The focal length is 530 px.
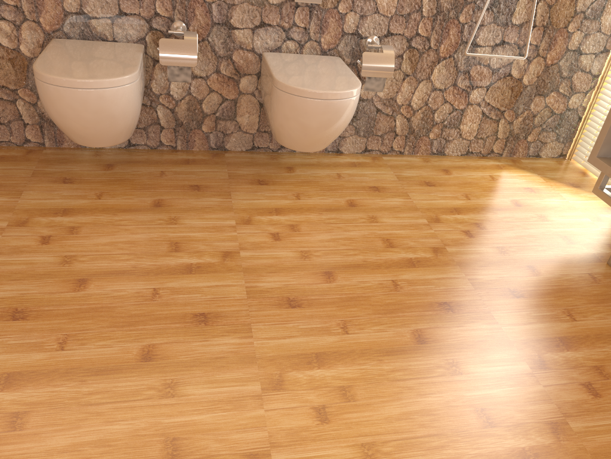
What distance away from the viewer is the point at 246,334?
161 cm

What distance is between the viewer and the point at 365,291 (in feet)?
6.08

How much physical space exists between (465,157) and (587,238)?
2.68 feet

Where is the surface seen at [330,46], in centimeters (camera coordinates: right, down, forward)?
(12, -85, 245)

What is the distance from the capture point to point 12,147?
95.5 inches

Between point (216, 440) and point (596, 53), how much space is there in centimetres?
265

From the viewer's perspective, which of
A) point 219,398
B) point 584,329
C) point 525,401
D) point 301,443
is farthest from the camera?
point 584,329

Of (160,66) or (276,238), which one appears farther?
(160,66)

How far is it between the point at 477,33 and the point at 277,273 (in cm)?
159

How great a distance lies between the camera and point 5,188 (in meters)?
2.14

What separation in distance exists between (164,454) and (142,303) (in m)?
0.55

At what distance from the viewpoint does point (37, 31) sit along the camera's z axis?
2.18 m

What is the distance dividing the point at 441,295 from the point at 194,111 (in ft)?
4.66

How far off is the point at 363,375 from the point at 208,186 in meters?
1.18

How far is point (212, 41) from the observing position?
7.66 ft

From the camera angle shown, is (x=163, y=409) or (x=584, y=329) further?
(x=584, y=329)

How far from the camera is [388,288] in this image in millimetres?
1879

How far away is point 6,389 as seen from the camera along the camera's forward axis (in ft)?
4.43

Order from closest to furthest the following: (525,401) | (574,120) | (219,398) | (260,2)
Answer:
(219,398) < (525,401) < (260,2) < (574,120)

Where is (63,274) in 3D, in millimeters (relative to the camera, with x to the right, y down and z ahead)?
(-798, 149, 1745)

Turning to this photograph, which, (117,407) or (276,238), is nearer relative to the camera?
(117,407)

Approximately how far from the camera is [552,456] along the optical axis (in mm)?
1369

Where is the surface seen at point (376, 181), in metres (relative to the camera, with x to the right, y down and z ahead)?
(0.35, -0.23, 2.57)
